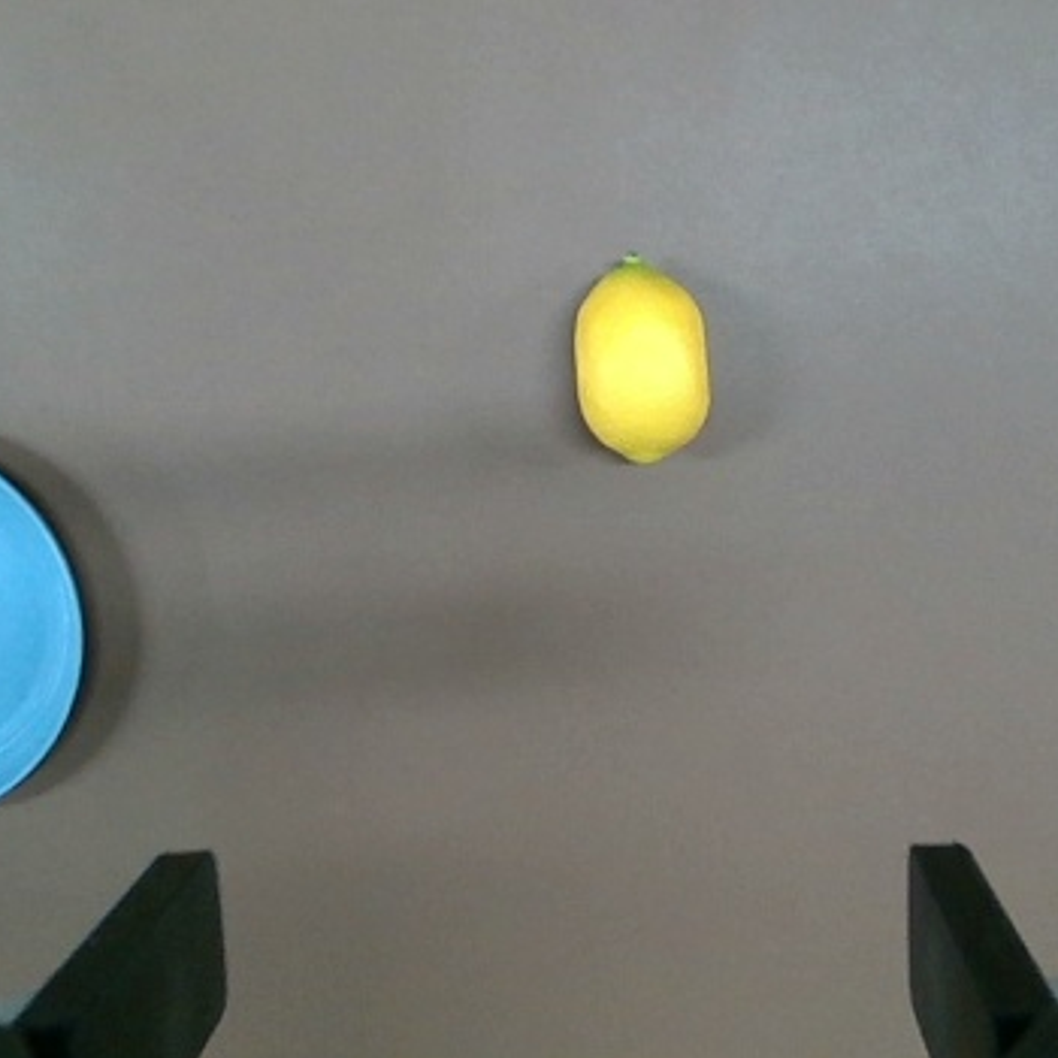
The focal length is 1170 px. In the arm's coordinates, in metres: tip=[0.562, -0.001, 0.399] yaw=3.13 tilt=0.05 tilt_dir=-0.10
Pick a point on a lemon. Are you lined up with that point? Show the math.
Lemon: at (642, 327)
Where the gripper would land: (657, 469)
Error right in the image ≈ -0.004 m
Error up in the image ≈ 0.068 m
Image right, in the arm's axes = (cos(yaw), sin(yaw)) = (cos(3.13), sin(3.13)) = (-1.000, 0.012)
Image up, in the arm's axes = (-sin(yaw), cos(yaw)) = (-0.012, -1.000)
Move = error right · image right + error up · image up = -0.004 · (-1.000, 0.012) + 0.068 · (-0.012, -1.000) = (0.003, -0.068) m
Goal = tip + move = (0.562, -0.001) + (0.003, -0.068) = (0.565, -0.069) m
Distance to move = √(0.003² + (-0.068)²) = 0.068 m
Lined up (within 0.02 m)? 0.068 ≥ 0.02, so no
